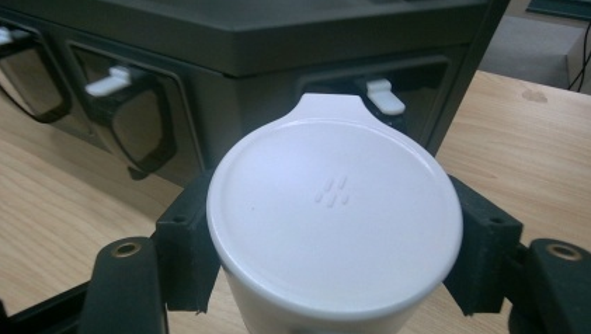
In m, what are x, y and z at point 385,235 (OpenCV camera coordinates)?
(0.019, 0.014, 0.064)

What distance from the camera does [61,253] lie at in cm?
22.6

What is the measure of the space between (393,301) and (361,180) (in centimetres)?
2.9

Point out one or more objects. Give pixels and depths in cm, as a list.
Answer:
- white lid [334,209]: 6.8 cm

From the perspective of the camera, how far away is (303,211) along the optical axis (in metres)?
0.068

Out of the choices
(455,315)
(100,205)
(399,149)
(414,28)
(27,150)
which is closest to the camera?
(399,149)

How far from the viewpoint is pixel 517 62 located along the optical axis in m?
1.744

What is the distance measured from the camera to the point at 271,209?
69 mm

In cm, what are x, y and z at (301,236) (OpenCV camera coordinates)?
(0.1, 1.4, 6.4)

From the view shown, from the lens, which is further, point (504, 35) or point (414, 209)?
point (504, 35)

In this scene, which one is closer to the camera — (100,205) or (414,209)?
(414,209)

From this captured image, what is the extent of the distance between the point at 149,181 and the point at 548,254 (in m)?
0.280

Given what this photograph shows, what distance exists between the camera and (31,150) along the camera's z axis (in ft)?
0.982

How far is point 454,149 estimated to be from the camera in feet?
1.006

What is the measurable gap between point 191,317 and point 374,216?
17.8 centimetres

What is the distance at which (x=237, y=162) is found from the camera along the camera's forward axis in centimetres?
8.1

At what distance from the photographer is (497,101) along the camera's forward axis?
1.192 feet

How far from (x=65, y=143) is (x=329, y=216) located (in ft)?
1.117
